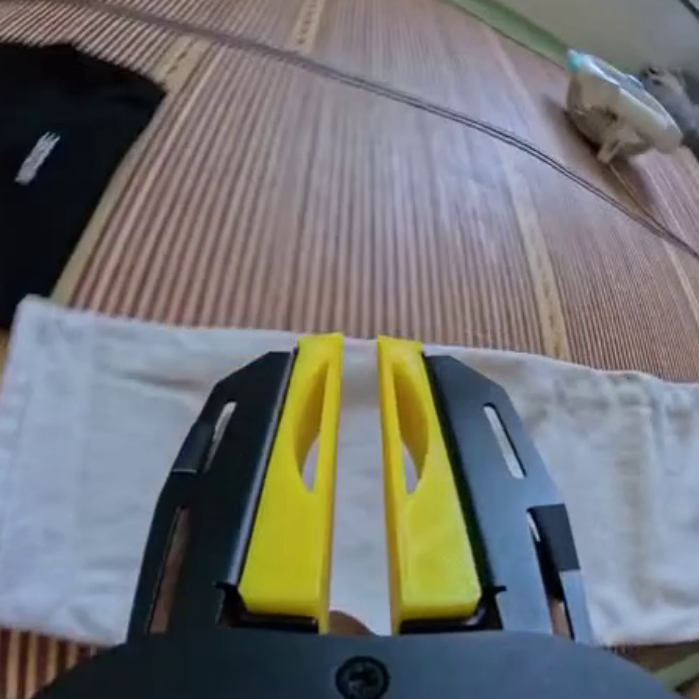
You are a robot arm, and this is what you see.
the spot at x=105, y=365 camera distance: 29.7 cm
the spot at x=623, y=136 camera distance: 98.0 cm
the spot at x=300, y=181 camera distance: 51.0 cm
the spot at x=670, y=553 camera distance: 44.7 cm
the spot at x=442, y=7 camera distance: 116.3 cm
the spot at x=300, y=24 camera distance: 72.8 cm
